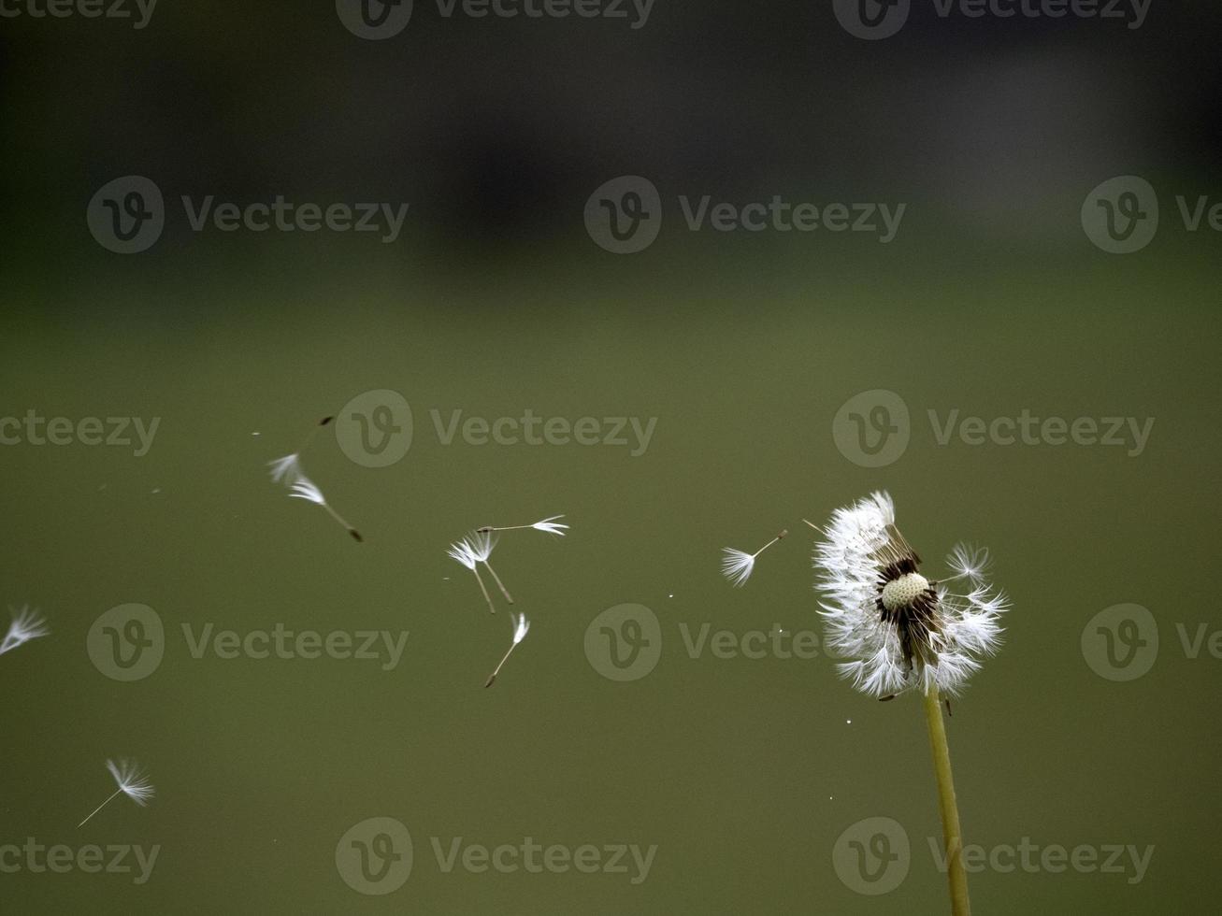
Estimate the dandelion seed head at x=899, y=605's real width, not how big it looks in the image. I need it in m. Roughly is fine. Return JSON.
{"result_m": 0.04}
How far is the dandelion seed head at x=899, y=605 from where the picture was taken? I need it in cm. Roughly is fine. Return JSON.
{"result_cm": 23}
